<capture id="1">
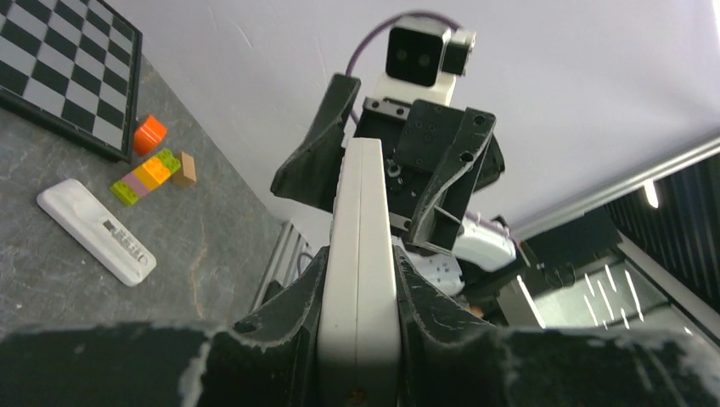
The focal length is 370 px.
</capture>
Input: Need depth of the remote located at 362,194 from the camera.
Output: Estimated at 5.5 in.
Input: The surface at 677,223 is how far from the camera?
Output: It's 143.3 in away.
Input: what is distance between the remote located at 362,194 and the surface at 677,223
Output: Estimated: 185.0 in.
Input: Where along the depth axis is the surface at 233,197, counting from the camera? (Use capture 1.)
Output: About 27.5 in.
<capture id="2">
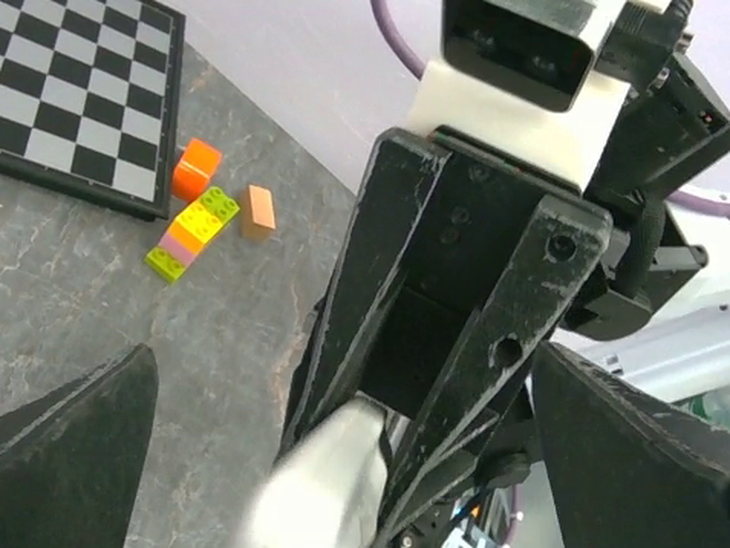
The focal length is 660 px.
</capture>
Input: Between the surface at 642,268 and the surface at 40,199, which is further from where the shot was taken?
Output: The surface at 40,199 sits farther back.
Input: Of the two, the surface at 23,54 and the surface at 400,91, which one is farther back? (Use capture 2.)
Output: The surface at 400,91, I'd say.
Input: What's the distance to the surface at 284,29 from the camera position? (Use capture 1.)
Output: It's about 26.4 in away.
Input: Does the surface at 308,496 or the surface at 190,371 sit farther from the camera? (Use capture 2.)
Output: It's the surface at 190,371.
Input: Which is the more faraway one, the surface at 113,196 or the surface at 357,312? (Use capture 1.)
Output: The surface at 113,196 is further.
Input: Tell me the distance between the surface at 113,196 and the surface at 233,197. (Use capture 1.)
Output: About 10.0 in.
